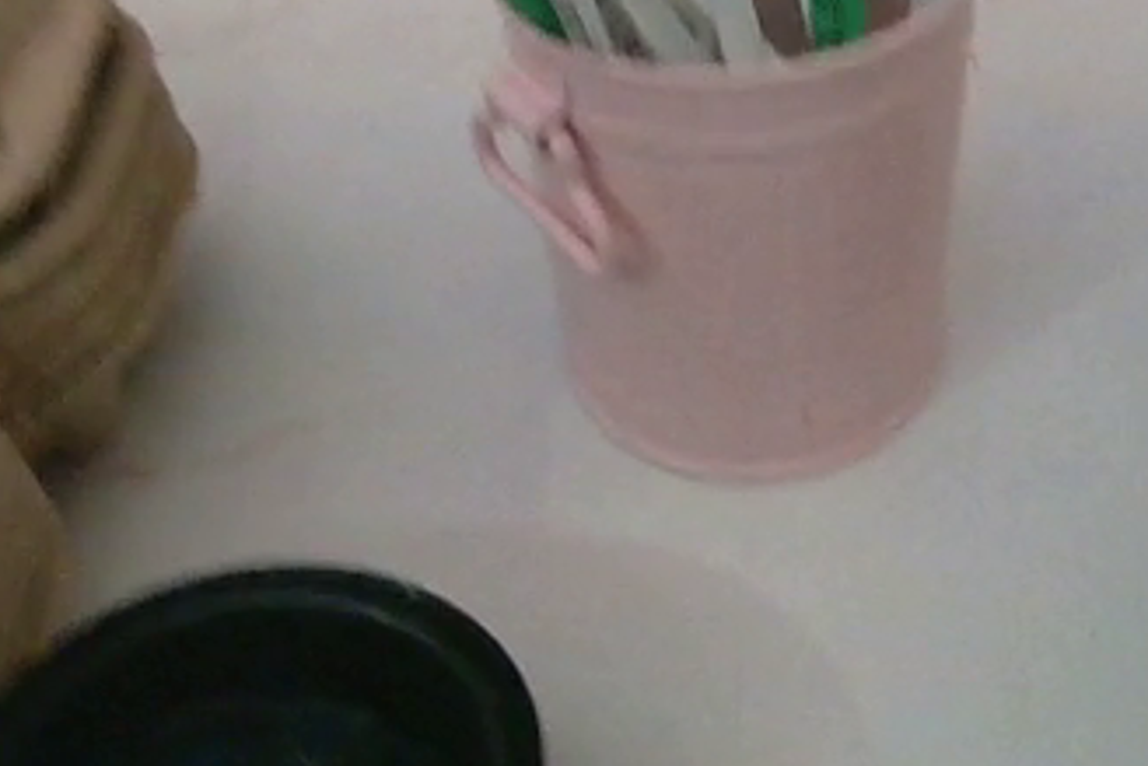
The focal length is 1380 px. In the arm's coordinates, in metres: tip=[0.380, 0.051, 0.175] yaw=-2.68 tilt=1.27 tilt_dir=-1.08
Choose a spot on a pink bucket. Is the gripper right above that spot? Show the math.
Pink bucket: pixel (743, 225)
Going straight down, the gripper lands: below the image
Offset right in the image: about 0.008 m
Offset up in the image: about 0.136 m
Image right, in the arm's axes = (cos(yaw), sin(yaw)) = (cos(-2.68), sin(-2.68)) = (-0.895, -0.445)
Image up, in the arm's axes = (-sin(yaw), cos(yaw)) = (0.445, -0.895)
Move = offset right * image right + offset up * image up = 0.008 * (-0.895, -0.445) + 0.136 * (0.445, -0.895) = (0.053, -0.125) m
New position = tip + move = (0.380, 0.051) + (0.053, -0.125) = (0.433, -0.074) m
Length of the move = sqrt(0.053^2 + (-0.125)^2) = 0.136 m
Lined up (within 0.02 m)? 0.136 >= 0.02, so no
